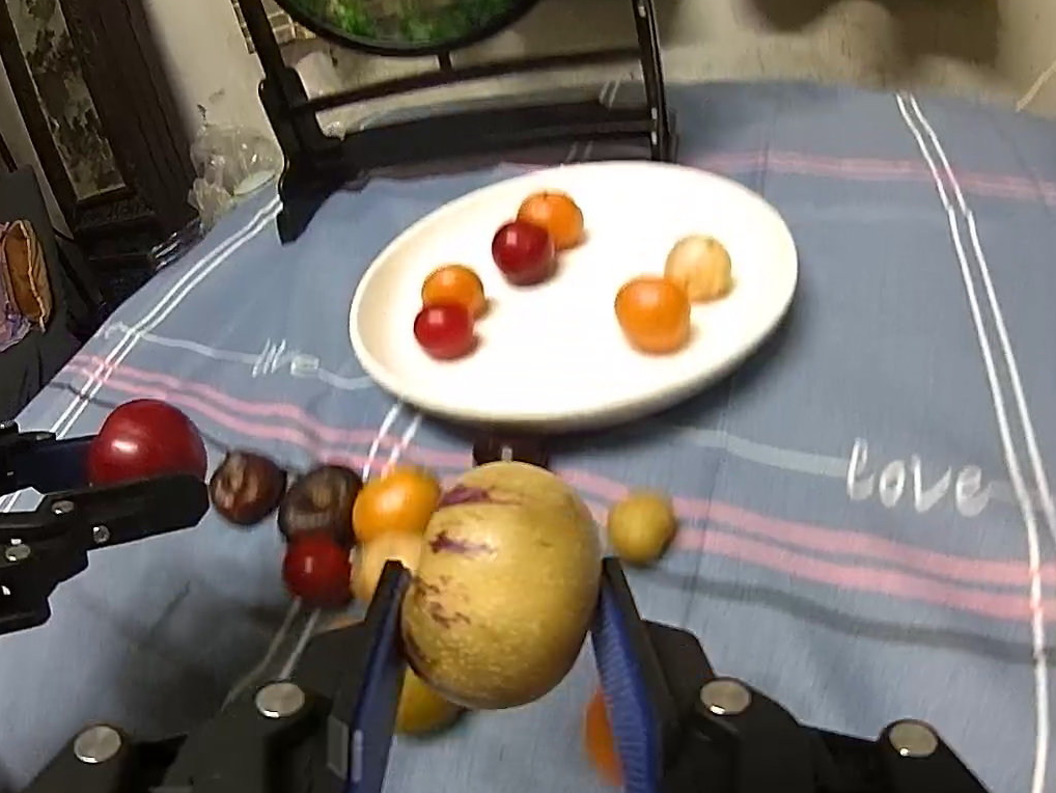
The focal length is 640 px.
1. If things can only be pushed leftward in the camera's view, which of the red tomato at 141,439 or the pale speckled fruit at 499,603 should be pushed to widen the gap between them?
the red tomato
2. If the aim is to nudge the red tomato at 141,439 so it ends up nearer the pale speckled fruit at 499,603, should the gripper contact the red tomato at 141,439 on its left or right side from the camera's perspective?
left
